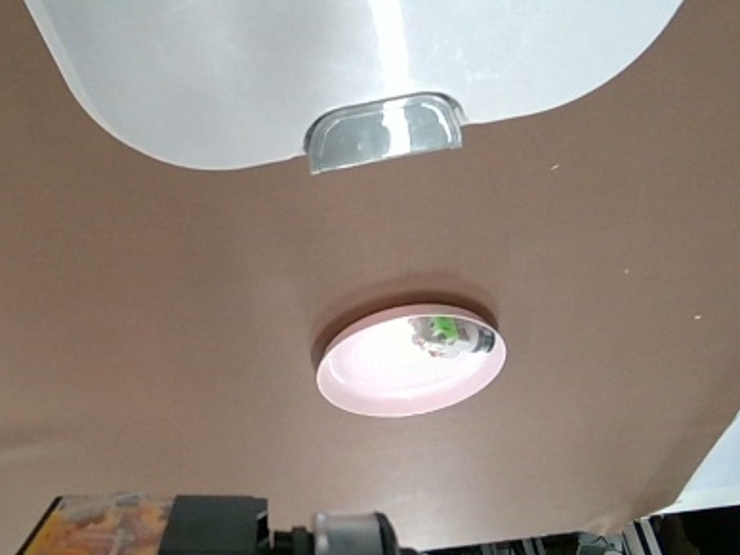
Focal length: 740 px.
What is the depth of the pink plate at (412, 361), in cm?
68.1
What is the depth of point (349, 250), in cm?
58.9
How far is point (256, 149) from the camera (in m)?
0.30
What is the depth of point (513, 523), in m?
1.12
